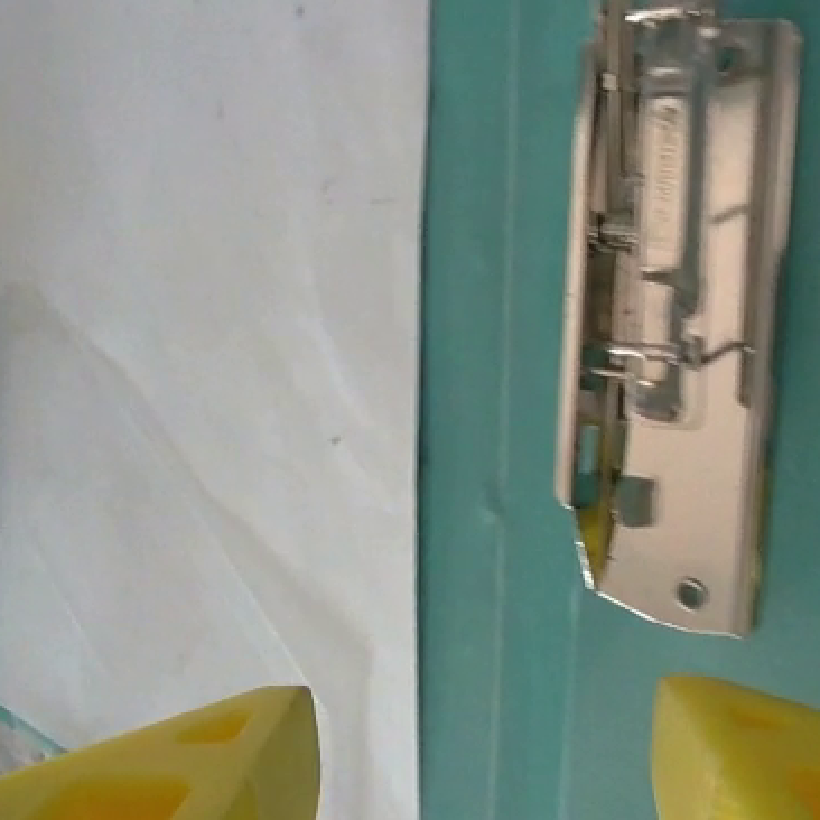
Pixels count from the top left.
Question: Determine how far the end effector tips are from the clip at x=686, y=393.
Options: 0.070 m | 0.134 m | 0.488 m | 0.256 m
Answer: 0.070 m

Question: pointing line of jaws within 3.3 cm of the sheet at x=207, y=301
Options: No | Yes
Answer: No

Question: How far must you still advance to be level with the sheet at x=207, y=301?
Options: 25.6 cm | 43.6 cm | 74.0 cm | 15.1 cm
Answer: 15.1 cm

